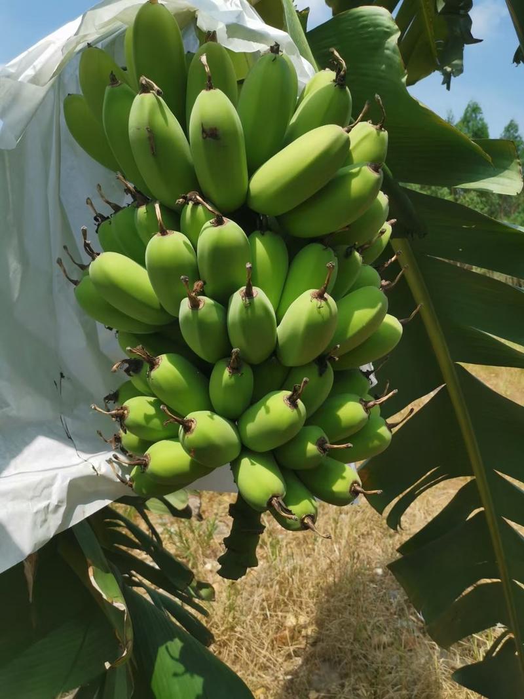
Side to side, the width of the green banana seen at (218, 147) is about 3.8 centimeters.
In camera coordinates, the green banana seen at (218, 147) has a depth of 63.6 centimeters.
